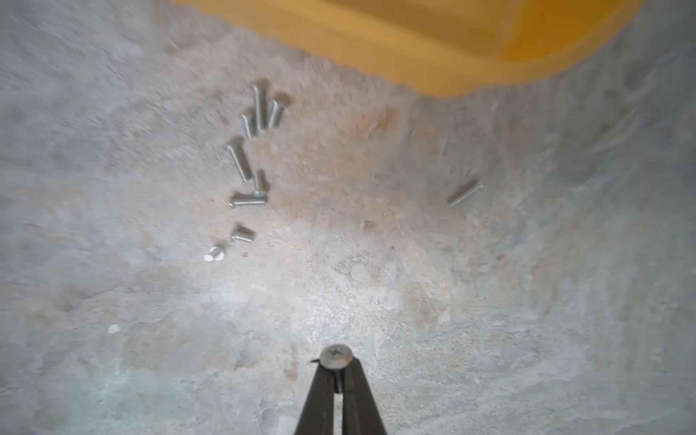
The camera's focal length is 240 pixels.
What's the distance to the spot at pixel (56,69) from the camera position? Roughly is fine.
15 centimetres

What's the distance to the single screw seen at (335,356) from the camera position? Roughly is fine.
9 centimetres

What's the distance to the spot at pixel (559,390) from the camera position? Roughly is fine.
19 centimetres

